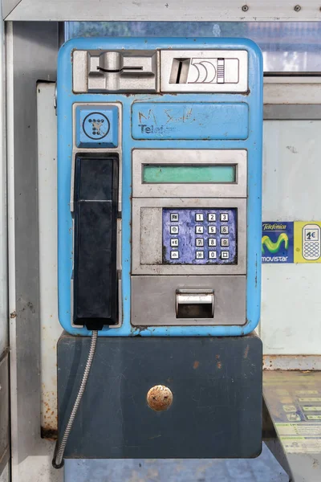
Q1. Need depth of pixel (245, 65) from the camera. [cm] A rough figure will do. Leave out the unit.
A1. 85

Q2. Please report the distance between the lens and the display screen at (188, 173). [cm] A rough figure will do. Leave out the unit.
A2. 86

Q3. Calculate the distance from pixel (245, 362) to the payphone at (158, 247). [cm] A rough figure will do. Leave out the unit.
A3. 18

